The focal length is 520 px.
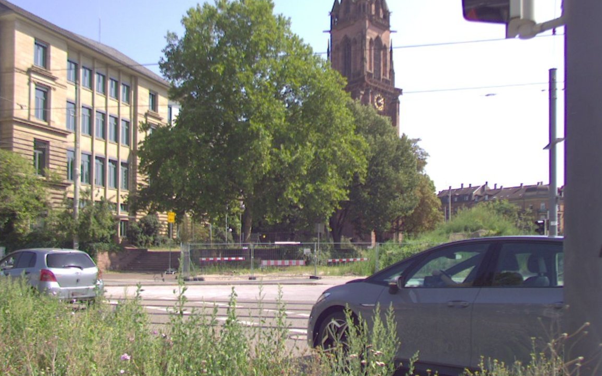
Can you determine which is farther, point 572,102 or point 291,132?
point 291,132

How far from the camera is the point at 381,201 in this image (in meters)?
47.5

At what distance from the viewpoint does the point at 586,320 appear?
13.2ft

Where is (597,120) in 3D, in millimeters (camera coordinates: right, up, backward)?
(1195, 263, -2167)

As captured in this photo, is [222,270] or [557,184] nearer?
[557,184]

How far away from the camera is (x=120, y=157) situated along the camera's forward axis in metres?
53.2

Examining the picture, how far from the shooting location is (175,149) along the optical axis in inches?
1430

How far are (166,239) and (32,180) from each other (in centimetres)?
2464

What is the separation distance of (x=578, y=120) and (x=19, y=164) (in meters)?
37.7

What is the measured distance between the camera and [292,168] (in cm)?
3911

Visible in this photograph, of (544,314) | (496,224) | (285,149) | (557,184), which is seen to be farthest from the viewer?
(496,224)

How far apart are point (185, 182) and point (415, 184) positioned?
902 inches

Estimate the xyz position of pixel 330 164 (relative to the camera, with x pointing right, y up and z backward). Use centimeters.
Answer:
(227, 170, -4100)

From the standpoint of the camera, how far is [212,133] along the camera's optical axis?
130 ft

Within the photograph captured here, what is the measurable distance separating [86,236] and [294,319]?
24.1m

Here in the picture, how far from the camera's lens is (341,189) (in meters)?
44.0

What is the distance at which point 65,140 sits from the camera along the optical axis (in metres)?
45.8

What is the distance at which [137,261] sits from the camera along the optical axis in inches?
1463

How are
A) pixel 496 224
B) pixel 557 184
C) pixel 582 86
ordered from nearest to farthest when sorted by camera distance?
pixel 582 86, pixel 557 184, pixel 496 224

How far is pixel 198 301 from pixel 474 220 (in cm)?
3640

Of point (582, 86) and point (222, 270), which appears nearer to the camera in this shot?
point (582, 86)

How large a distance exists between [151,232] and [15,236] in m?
19.6

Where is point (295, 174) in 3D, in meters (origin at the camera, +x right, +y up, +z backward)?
(-0.44, 0.92, -39.23)
